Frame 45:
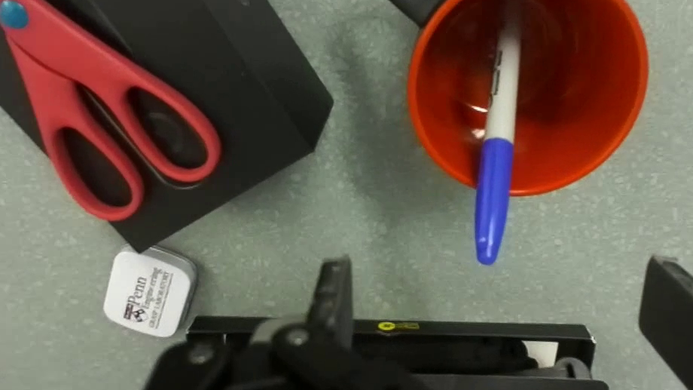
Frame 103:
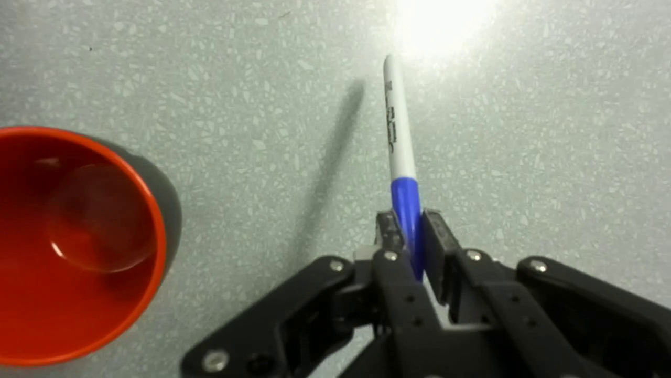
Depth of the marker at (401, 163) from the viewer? It's about 7.1 in away.
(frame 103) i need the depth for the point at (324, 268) The depth is 4.7 in.
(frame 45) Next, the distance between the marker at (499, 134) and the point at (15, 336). Somewhere around 14.3 in.
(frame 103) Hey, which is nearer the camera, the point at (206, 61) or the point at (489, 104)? The point at (206, 61), by the look of it.
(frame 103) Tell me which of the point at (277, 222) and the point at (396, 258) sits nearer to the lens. Closer: the point at (396, 258)
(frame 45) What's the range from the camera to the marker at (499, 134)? Roughly 8.6 in from the viewpoint.
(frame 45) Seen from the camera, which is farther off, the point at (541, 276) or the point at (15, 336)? The farther one is the point at (15, 336).
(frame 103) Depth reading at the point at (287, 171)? Roughly 9.5 in from the viewpoint.
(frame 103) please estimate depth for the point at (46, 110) I'd estimate 8.4 in.
